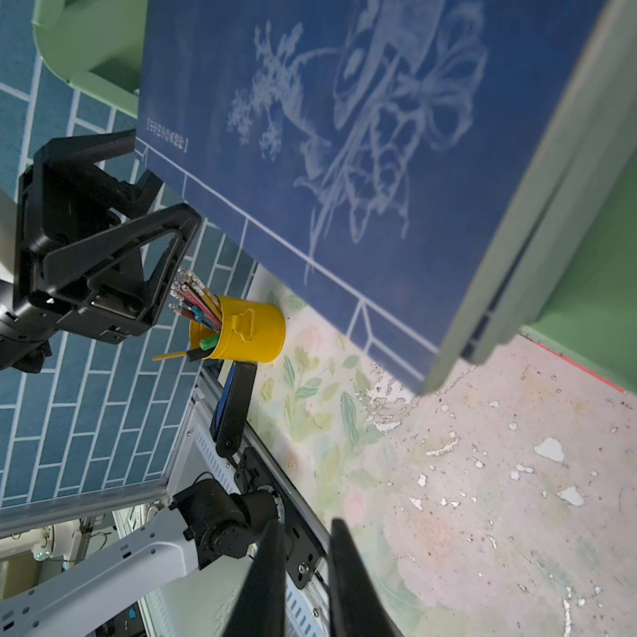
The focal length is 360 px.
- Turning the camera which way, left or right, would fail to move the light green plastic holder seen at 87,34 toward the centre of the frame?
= right
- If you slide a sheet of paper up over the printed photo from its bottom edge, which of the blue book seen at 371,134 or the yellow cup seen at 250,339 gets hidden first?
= the yellow cup
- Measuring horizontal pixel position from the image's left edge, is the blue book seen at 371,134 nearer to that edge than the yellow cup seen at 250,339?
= no
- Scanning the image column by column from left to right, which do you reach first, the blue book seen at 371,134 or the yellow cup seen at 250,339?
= the yellow cup
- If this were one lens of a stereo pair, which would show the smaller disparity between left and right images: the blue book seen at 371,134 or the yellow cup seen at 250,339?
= the yellow cup
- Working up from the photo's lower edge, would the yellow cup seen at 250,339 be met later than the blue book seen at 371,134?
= no
